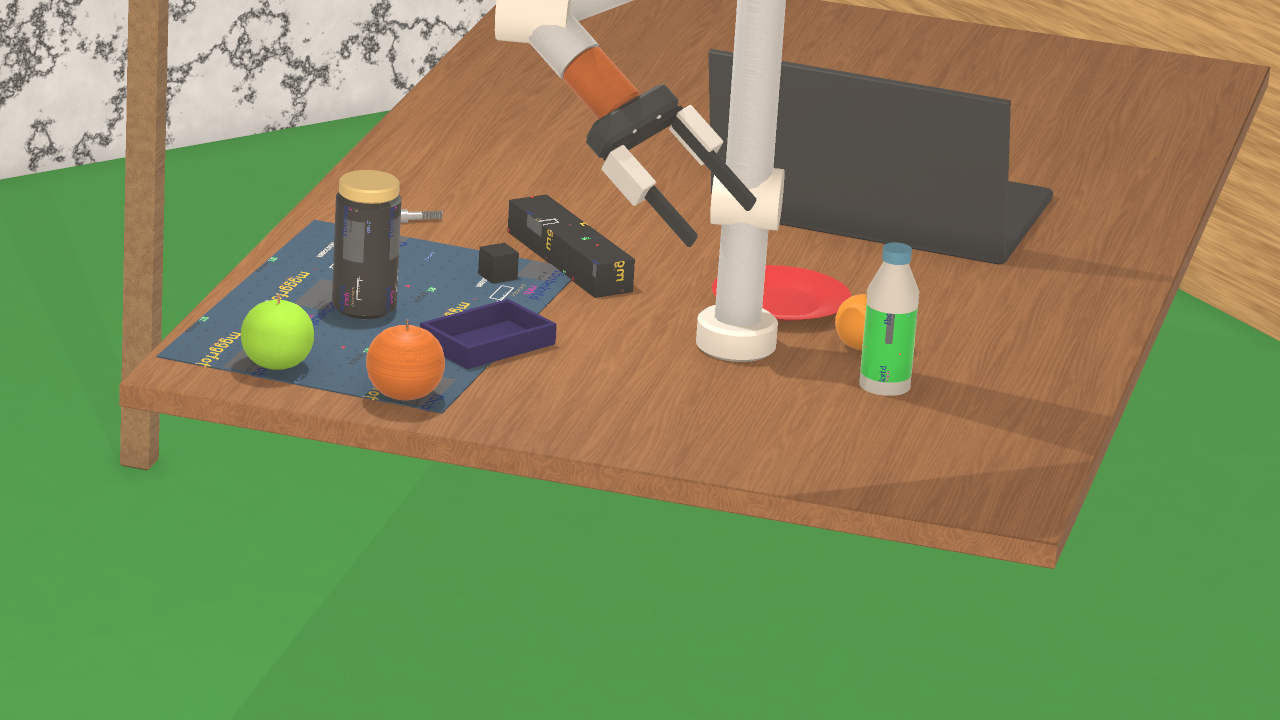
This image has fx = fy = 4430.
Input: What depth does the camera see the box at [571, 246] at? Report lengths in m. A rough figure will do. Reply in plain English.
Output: It's about 4.9 metres away.
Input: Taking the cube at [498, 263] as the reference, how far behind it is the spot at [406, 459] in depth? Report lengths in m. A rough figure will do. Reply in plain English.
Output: Just about 1.7 metres.
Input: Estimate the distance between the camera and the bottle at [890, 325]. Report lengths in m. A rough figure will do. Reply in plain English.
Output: Approximately 4.6 metres.
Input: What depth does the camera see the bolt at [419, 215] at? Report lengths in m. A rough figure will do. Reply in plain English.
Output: 5.0 metres.
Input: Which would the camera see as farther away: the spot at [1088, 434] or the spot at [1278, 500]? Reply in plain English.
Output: It's the spot at [1278, 500].
